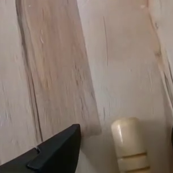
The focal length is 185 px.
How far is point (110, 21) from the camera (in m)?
0.12
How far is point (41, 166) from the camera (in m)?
0.06
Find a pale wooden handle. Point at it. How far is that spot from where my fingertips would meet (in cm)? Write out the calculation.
Where the fingertips would meet: pixel (126, 136), depth ≈ 11.0 cm
Pale wooden handle: pixel (129, 162), depth ≈ 9.3 cm
Ahead = object depth − fingertip depth = 9.3 − 11.0 = -1.7 cm
Right of the fingertips ≈ 0.0 cm
Down from the fingertips ≈ 1.0 cm
Distance = √(ahead² + right² + down²) = √((-1.7)² + 0.0² + 1.0²) = 2.0 cm
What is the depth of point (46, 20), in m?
0.12
